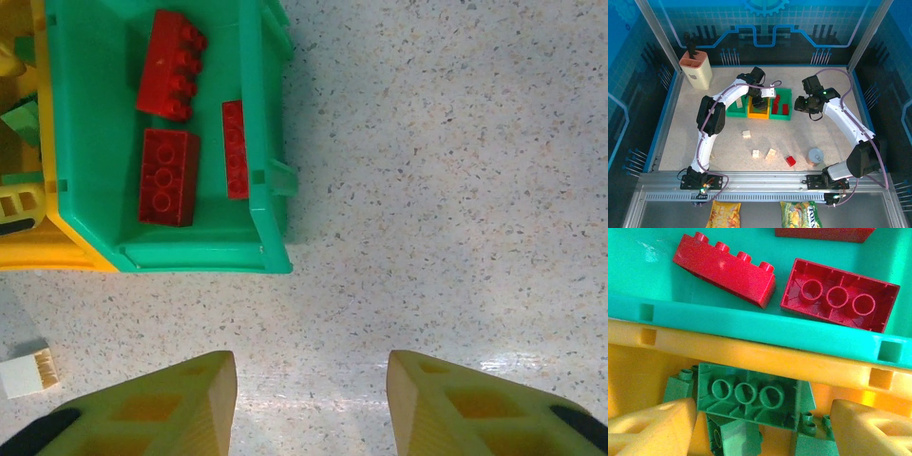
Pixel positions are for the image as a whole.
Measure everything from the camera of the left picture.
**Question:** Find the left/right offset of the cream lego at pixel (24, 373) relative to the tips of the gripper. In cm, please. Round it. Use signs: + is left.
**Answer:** +23

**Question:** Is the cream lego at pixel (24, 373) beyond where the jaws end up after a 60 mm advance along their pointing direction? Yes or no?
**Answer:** Yes.

